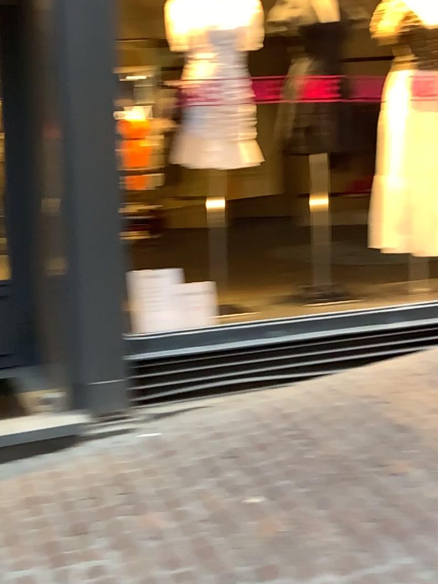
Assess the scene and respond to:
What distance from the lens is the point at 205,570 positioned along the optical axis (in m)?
2.72

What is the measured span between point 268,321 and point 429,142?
136 centimetres

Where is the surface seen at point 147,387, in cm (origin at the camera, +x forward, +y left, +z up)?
(417, 33, -44)

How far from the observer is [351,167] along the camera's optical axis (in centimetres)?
479

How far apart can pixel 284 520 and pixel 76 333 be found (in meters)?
1.37

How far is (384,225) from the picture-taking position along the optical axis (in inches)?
194

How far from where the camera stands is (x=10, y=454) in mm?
3745

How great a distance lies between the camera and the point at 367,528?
2838 mm

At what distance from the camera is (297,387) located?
4.23 meters

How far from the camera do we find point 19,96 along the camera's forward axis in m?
4.65

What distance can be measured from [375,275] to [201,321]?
3.70 feet

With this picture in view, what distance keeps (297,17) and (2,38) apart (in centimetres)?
161

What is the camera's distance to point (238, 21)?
4239 millimetres

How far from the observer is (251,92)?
423 cm

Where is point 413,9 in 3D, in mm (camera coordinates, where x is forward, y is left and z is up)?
(4673, -1069, 1547)

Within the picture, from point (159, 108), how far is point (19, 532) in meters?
2.11

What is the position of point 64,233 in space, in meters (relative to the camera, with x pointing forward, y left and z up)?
(3.87, 0.68, 0.26)
